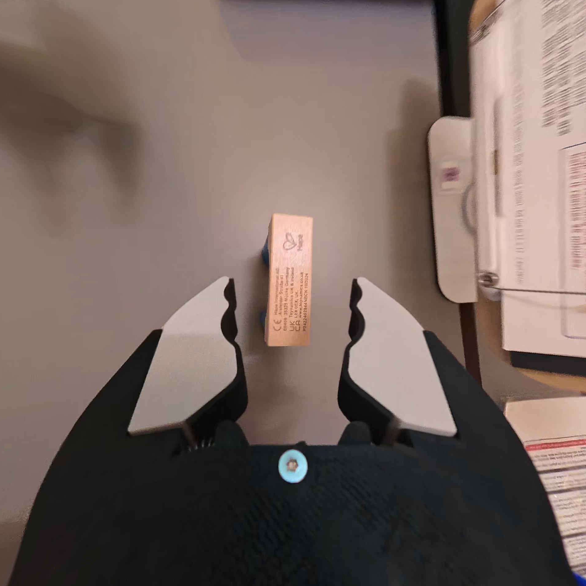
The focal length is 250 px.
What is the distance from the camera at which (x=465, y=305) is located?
307 millimetres

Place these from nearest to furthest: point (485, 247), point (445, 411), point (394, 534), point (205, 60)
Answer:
point (394, 534) < point (445, 411) < point (485, 247) < point (205, 60)

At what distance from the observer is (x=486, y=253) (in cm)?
18.7

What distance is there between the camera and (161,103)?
0.796ft

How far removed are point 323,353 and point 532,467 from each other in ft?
0.713

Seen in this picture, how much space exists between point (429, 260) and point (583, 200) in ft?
0.465

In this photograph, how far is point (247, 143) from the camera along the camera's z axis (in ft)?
0.849

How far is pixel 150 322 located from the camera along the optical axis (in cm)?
23.4

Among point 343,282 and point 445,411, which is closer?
point 445,411

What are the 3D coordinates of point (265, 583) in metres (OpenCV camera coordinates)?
(-0.004, 0.043, 0.037)

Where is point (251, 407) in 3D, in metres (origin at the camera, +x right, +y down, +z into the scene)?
(-0.042, 0.116, 0.250)

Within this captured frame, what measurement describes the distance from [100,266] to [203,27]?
262mm

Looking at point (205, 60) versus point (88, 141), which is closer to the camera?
point (88, 141)

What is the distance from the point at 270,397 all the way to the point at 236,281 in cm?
12.3

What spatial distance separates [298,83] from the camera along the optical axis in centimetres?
27.2

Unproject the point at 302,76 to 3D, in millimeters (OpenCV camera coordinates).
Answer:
(10, -238, 273)

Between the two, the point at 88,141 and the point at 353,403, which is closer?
the point at 353,403

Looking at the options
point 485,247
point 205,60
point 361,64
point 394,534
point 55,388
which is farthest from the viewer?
point 361,64

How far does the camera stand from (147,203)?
0.238 meters

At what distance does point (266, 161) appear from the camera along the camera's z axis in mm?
262

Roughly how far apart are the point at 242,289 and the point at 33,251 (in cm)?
18.2

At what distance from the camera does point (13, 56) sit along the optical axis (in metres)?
0.218

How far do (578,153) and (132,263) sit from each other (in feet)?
1.150
